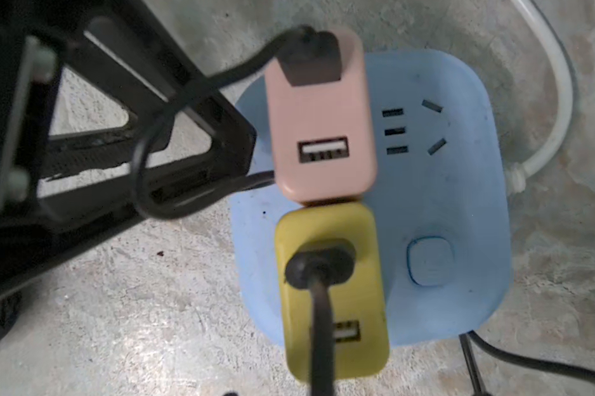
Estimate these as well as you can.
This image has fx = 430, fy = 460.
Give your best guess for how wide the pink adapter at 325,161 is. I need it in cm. about 2.5 cm
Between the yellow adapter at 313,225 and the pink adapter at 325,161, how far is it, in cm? about 1.5 cm
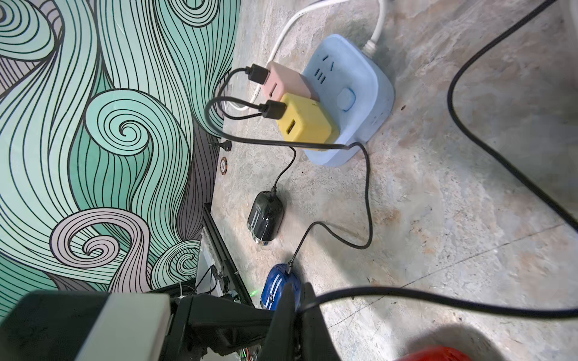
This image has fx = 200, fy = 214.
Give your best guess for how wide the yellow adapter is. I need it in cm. about 4.8 cm
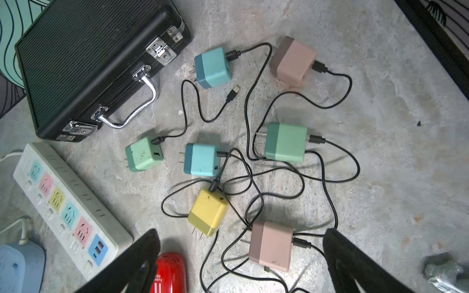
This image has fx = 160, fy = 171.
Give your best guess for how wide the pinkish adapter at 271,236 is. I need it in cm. about 4.6 cm
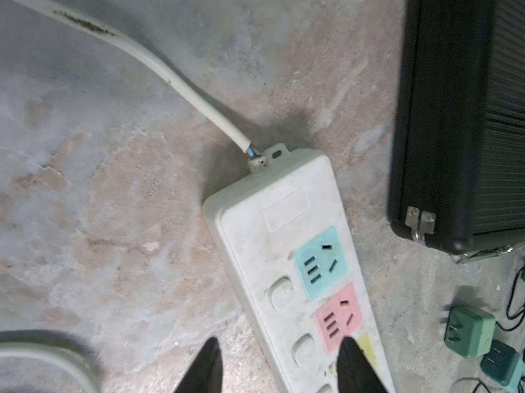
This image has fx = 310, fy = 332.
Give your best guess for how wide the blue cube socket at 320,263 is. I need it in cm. about 3.3 cm
